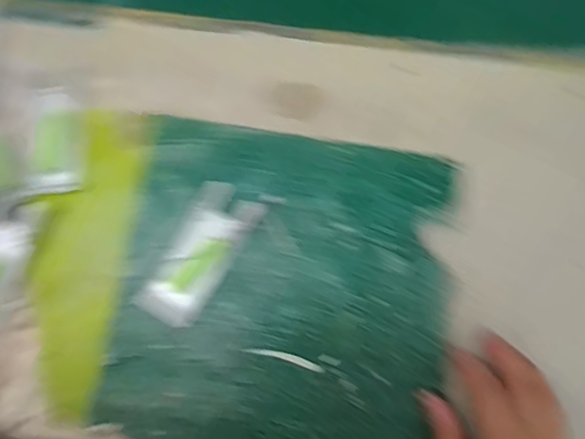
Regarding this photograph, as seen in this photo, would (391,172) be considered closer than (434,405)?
No

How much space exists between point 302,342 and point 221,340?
2.35 inches

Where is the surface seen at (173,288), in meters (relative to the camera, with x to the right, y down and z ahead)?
(-0.089, 0.052, 0.366)

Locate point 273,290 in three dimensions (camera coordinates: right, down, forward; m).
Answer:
(-0.015, 0.053, 0.371)

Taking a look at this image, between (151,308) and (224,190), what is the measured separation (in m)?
0.104

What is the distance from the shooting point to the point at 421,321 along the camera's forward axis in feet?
1.225

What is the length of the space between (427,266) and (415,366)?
2.90 inches

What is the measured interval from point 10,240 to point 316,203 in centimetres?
23.3

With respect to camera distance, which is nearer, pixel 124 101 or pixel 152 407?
pixel 152 407

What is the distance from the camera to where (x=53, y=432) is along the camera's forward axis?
0.348 meters

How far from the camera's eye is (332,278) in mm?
378

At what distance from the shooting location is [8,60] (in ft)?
1.289

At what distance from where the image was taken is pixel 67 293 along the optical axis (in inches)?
14.31

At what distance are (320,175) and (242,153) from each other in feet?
0.210

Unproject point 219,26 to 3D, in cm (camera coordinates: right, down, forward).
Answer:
(-6.3, -16.7, 41.6)

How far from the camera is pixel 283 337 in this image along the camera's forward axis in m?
0.367

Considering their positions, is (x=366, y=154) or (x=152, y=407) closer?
(x=152, y=407)

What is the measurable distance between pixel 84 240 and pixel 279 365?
175 millimetres

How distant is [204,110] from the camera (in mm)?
422

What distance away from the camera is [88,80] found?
0.398m

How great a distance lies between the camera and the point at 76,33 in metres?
0.400
